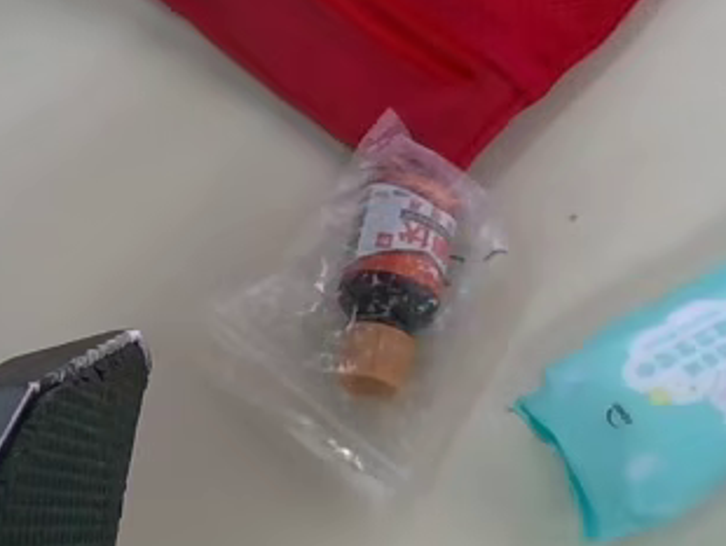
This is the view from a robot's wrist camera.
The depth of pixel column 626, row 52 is 290 mm.
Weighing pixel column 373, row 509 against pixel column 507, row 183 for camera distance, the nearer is pixel column 373, row 509.
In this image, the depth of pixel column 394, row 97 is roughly 279 mm.
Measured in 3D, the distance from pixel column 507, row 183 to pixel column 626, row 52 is 62 mm.
